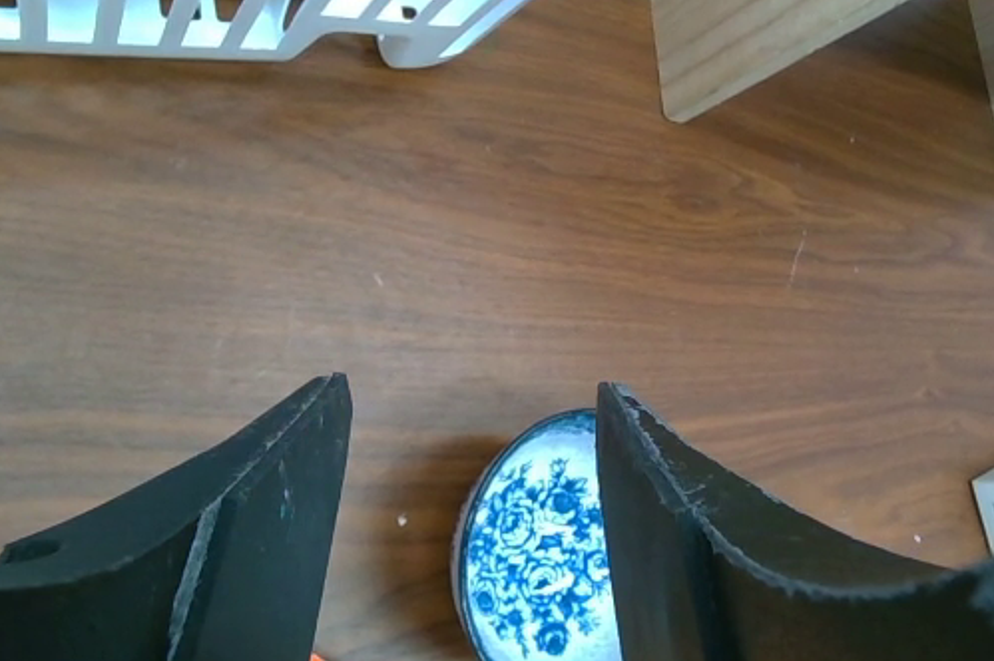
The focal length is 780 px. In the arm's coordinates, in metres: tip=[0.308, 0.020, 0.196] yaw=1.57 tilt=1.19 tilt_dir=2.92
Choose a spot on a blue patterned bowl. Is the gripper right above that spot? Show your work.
Blue patterned bowl: pixel (528, 550)
Going straight down, the gripper lands at: (261, 448)
Gap right in the picture: about 0.117 m
Gap up in the picture: about -0.041 m
Picture right, in the arm's axes = (cos(yaw), sin(yaw)) = (cos(1.57), sin(1.57)) = (0.001, 1.000)
Picture up, in the arm's axes = (-sin(yaw), cos(yaw)) = (-1.000, 0.001)
Move = gap right * picture right + gap up * picture up = 0.117 * (0.001, 1.000) + (-0.041) * (-1.000, 0.001) = (0.041, 0.117) m
Goal = tip + move = (0.308, 0.020) + (0.041, 0.117) = (0.349, 0.137) m
Length of the move = sqrt(0.041^2 + 0.117^2) = 0.124 m
Lined up (within 0.02 m)? 0.124 >= 0.02, so no
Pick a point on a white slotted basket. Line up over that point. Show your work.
White slotted basket: pixel (24, 0)
Going straight down, the gripper lands at: (261, 448)
Gap right in the picture: about -0.098 m
Gap up in the picture: about 0.129 m
Picture right, in the arm's axes = (cos(yaw), sin(yaw)) = (cos(1.57), sin(1.57)) = (0.001, 1.000)
Picture up, in the arm's axes = (-sin(yaw), cos(yaw)) = (-1.000, 0.001)
Move = gap right * picture right + gap up * picture up = -0.098 * (0.001, 1.000) + 0.129 * (-1.000, 0.001) = (-0.129, -0.098) m
Goal = tip + move = (0.308, 0.020) + (-0.129, -0.098) = (0.179, -0.078) m
Length of the move = sqrt((-0.129)^2 + (-0.098)^2) = 0.162 m
Lined up before the move (within 0.02 m)? 0.162 >= 0.02, so no
